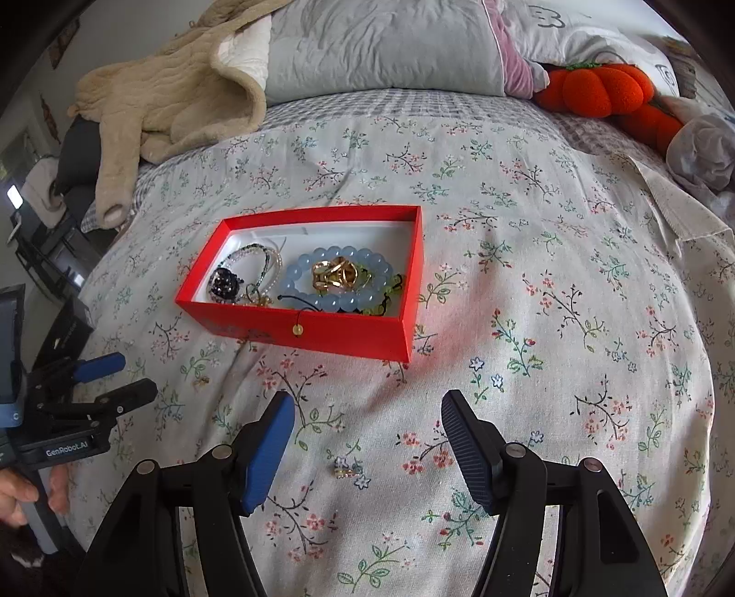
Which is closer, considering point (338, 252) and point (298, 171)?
point (338, 252)

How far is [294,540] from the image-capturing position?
0.131m

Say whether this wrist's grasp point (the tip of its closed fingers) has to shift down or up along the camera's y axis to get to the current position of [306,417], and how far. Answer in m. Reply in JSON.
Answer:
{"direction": "down", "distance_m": 0.024}

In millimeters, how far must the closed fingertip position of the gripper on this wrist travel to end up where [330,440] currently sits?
56

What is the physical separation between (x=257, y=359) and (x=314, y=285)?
0.082 metres

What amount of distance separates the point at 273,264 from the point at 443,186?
0.218m

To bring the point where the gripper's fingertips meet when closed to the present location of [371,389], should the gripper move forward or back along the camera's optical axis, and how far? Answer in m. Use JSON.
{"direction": "forward", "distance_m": 0.049}

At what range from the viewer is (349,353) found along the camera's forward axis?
0.190 metres

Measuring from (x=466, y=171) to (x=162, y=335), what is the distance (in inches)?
15.50

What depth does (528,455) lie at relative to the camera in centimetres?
6.8

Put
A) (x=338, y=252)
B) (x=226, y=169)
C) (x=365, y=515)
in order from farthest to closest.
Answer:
(x=226, y=169)
(x=338, y=252)
(x=365, y=515)

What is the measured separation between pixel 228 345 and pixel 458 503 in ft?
0.694

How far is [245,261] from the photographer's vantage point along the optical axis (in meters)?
0.220

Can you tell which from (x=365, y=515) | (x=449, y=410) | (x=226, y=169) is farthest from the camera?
(x=226, y=169)

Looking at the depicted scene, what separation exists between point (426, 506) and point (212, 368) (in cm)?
19.4

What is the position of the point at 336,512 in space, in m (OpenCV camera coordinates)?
(-0.019, 0.111, 0.140)

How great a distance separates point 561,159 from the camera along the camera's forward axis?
271 millimetres

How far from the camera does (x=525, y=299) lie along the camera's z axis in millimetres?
191

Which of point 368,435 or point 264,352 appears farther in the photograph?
point 264,352

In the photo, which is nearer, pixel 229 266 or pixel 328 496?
pixel 328 496

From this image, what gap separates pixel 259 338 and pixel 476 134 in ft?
1.195

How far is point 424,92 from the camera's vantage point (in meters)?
0.473

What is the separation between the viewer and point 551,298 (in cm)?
19.0

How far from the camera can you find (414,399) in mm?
167

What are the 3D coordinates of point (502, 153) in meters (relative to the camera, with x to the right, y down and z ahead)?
(0.173, -0.220, 0.290)

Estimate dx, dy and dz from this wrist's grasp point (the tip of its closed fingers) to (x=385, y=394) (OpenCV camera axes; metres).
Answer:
(0.009, 0.008, 0.044)

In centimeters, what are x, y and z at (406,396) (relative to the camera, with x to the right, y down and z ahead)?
(2.3, 4.5, 16.9)
